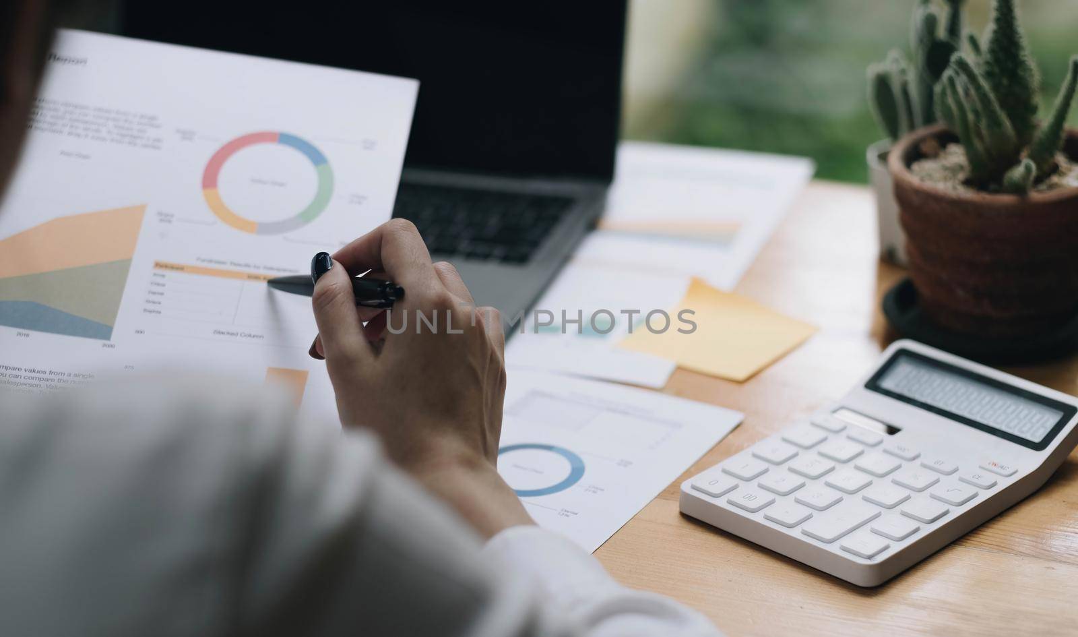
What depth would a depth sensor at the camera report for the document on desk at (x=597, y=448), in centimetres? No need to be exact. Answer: About 70 centimeters from the camera.
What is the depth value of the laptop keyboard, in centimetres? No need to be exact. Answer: About 92 centimeters.
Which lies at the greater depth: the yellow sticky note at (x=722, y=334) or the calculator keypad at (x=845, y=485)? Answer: the yellow sticky note
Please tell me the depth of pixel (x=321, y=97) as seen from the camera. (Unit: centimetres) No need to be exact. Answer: Estimated at 73 centimeters.
